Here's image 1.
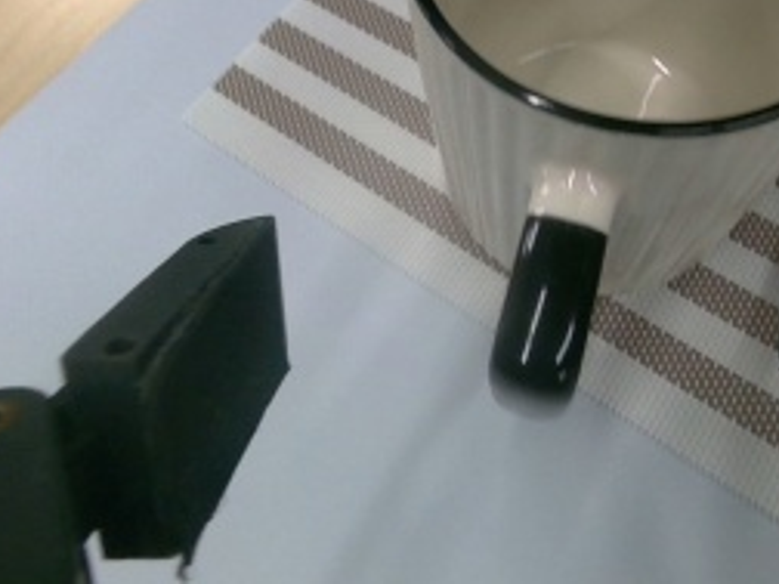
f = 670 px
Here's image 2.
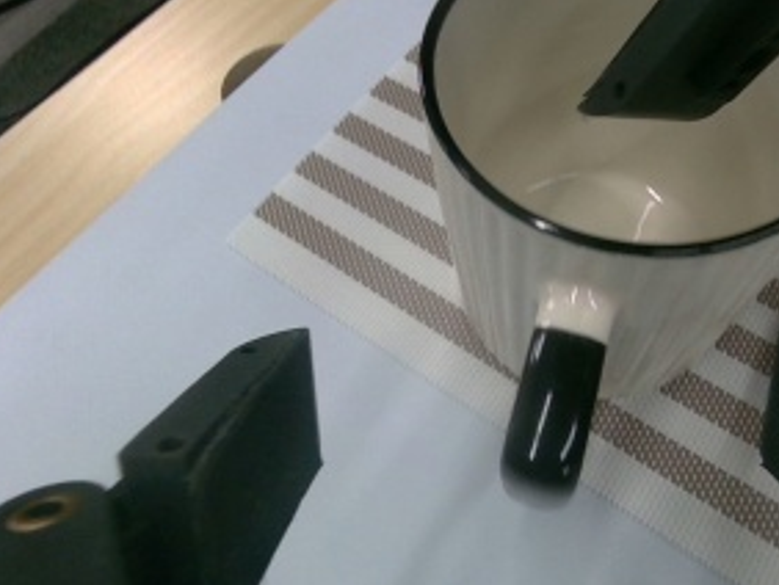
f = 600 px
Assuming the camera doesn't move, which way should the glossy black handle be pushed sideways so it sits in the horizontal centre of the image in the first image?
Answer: left
